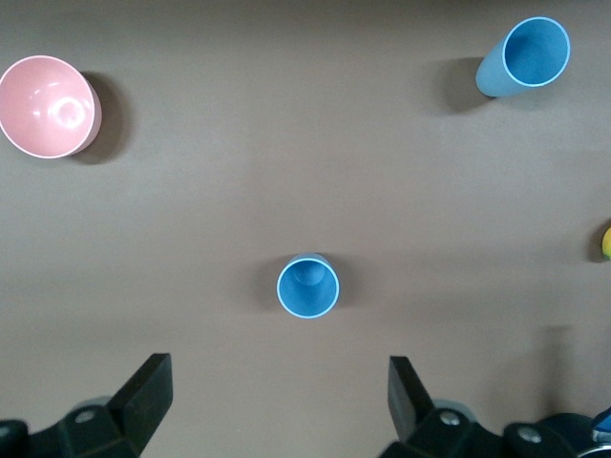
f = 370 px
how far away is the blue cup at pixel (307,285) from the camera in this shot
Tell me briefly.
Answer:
Along the camera's viewing axis, the blue cup at pixel (307,285) is 22.3 in out.
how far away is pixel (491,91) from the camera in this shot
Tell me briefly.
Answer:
Along the camera's viewing axis, pixel (491,91) is 20.0 in out.
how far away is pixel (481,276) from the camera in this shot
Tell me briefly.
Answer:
Along the camera's viewing axis, pixel (481,276) is 22.3 in out.
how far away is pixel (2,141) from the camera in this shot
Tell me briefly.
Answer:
Along the camera's viewing axis, pixel (2,141) is 21.8 in out.
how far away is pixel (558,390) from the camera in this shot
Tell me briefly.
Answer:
Along the camera's viewing axis, pixel (558,390) is 23.1 in out.
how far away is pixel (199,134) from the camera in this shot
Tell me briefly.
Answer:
Along the camera's viewing axis, pixel (199,134) is 21.5 in out.
